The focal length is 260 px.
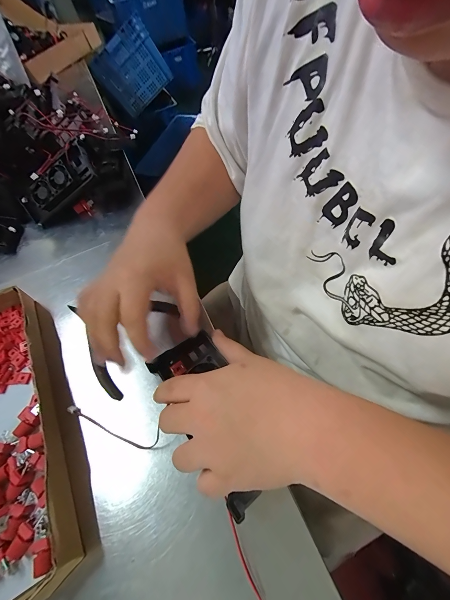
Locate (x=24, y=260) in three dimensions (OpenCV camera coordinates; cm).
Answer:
(-32.2, -6.2, 42.1)

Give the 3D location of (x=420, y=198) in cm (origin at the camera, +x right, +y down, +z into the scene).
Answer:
(11.5, -6.0, 15.5)

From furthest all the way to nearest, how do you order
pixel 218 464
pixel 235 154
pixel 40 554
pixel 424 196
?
1. pixel 235 154
2. pixel 40 554
3. pixel 218 464
4. pixel 424 196

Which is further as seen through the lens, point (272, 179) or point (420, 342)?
point (272, 179)

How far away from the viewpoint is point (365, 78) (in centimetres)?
16.6

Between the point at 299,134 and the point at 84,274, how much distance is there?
1.108 feet

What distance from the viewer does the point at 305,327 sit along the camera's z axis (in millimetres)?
284

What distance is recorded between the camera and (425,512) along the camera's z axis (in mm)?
141

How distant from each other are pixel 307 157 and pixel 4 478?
392mm

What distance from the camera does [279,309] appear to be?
30.6cm

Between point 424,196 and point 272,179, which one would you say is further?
point 272,179

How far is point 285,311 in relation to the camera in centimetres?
30.0

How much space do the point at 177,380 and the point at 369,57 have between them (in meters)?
0.262

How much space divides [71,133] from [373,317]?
56.4cm

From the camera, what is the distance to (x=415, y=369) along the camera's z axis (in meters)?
0.195

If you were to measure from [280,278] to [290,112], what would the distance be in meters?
0.151

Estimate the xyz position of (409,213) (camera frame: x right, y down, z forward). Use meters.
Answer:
(0.115, -0.054, 0.163)

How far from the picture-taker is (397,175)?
6.25 inches

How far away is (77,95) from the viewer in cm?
71.2

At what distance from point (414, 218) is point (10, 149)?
0.595m

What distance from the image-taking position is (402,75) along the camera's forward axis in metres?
0.144

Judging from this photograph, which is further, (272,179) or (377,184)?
(272,179)

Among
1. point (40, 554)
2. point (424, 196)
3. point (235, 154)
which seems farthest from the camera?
point (235, 154)
